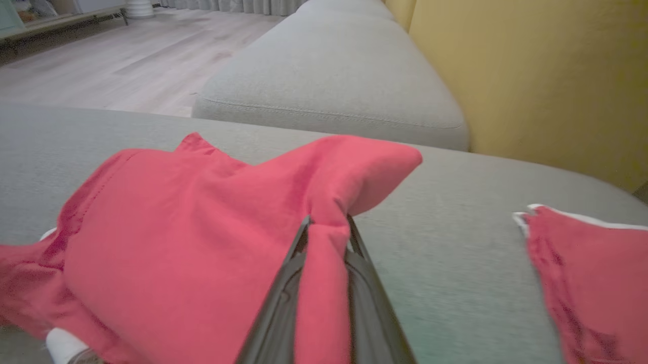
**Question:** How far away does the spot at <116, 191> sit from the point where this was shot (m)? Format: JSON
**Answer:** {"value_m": 0.151}

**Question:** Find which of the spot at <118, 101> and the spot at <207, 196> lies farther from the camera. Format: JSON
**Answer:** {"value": "spot at <118, 101>"}

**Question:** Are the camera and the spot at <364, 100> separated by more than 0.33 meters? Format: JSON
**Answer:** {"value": true}

